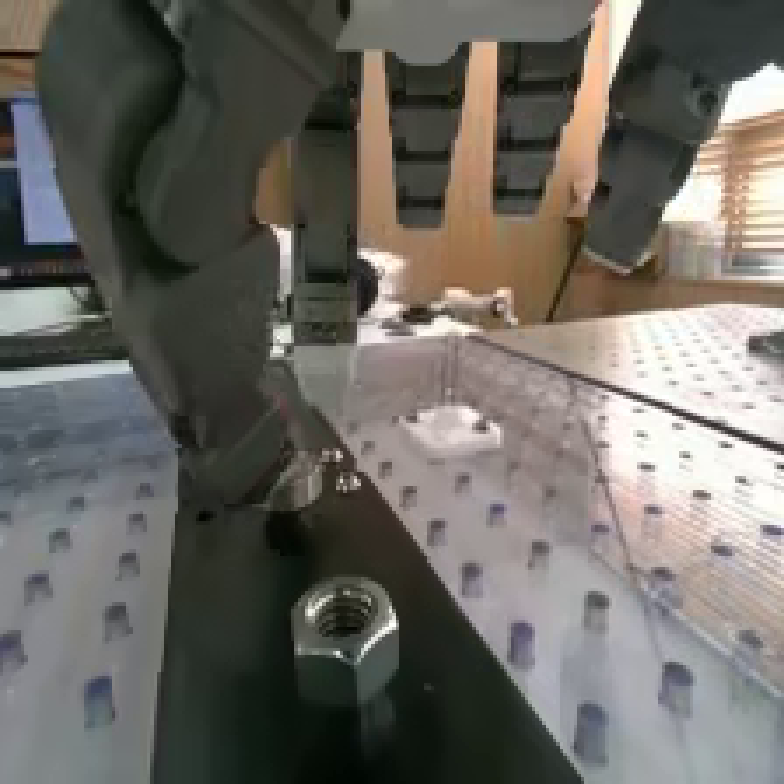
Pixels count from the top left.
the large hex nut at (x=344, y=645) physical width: 1.8 cm.
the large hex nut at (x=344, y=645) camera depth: 7.9 cm.
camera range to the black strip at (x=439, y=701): 9.3 cm.
